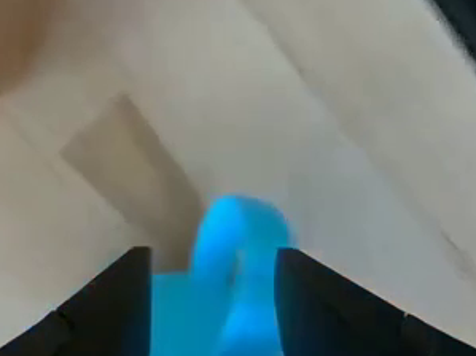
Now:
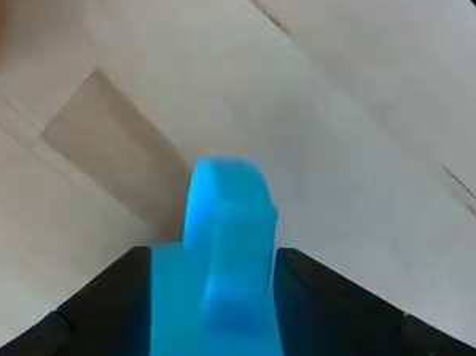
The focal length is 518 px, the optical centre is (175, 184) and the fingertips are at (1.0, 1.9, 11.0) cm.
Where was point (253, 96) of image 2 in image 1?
[269, 137]
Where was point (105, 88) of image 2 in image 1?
[130, 114]
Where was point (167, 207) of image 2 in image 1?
[177, 235]
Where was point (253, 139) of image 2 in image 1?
[265, 177]
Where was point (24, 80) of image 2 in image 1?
[50, 93]
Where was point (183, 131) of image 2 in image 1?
[199, 162]
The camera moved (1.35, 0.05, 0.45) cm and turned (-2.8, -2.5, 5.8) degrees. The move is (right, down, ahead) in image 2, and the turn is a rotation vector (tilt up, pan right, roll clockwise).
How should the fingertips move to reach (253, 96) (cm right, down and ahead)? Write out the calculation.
In image 1: (269, 137)
Lens distortion: small
Corrected for the turn = (269, 137) rotated by (2.8, 2.5, -5.8) degrees = (287, 100)
Parallax in x = 287 - 253 = 34 px
Pixels from centre = 287 - 175 = 112 px
Depth = (focal length × move right - pixels from centre × move ahead) / parallax = (518 × 1.35 - 112 × 0.45) / 34 = (699.3 - 50.4) / 34 = 648.9 / 34 = 19.1 cm
Right of the camera = (x - centre x) × depth / focal length = (253 - 175) × 19.1 / 518 = 2.9 cm
Down from the camera = (y - centre y) × depth / focal length = (96 - 184) × 19.1 / 518 = -3.2 cm
From the fingertips = (right, down, depth) - fingertips = (2.9, -3.2, 19.1) - (1.0, 1.9, 11.0) = (1.9, -5.1, 8.1) cm
If I closed now, would that point be between the fingertips? no
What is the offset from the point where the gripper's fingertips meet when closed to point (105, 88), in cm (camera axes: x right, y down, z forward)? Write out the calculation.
In image 1: (130, 114)
Lens distortion: small
Corrected for the turn = (130, 114) rotated by (2.8, 2.5, -5.8) degrees = (144, 92)
Parallax in x = 144 - 105 = 39 px
Pixels from centre = 144 - 175 = -31 px
Depth = (focal length × move right - pixels from centre × move ahead) / parallax = (518 × 1.35 - (-31) × 0.45) / 39 = (699.3 - (-13.95)) / 39 = 713.25 / 39 = 18.3 cm
Right of the camera = (x - centre x) × depth / focal length = (105 - 175) × 18.3 / 518 = -2.5 cm
Down from the camera = (y - centre y) × depth / focal length = (88 - 184) × 18.3 / 518 = -3.4 cm
From the fingertips = (right, down, depth) - fingertips = (-2.5, -3.4, 18.3) - (1.0, 1.9, 11.0) = (-3.5, -5.3, 7.3) cm
If I closed now, would that point be between the fingertips? no
